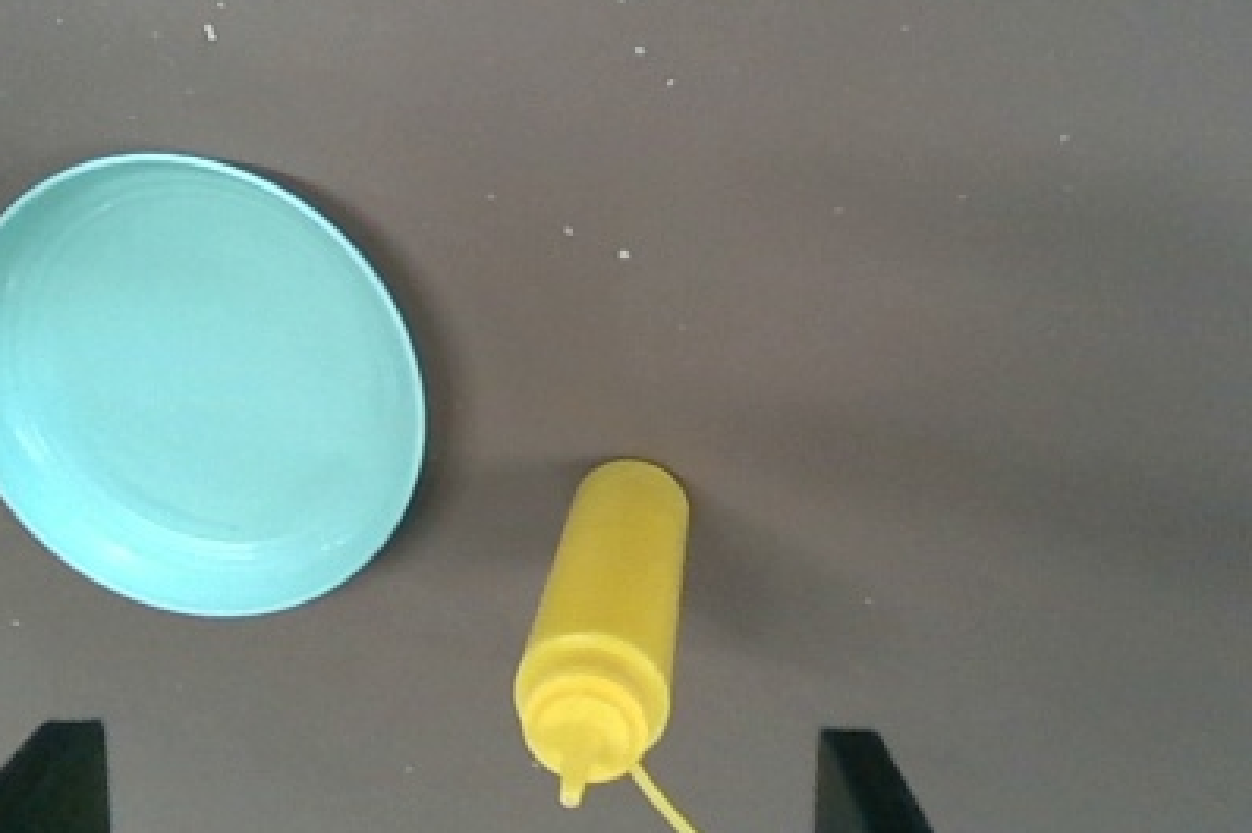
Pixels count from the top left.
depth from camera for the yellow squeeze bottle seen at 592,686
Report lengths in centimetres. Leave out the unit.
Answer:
34.8
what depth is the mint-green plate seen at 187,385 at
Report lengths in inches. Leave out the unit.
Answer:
19.9
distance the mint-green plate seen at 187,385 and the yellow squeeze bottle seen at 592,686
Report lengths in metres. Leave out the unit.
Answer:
0.240
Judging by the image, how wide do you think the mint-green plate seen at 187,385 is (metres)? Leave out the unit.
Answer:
0.196
